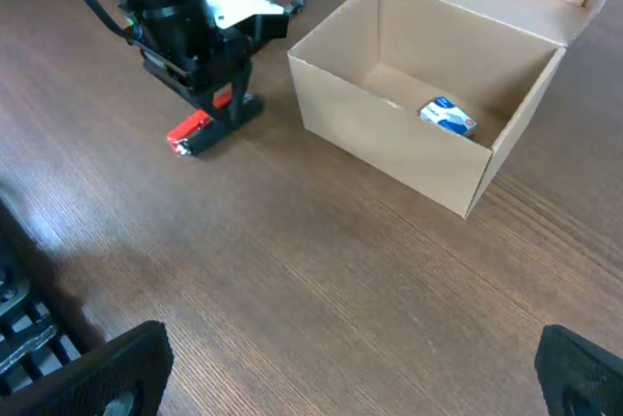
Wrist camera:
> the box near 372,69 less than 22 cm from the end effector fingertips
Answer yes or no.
No
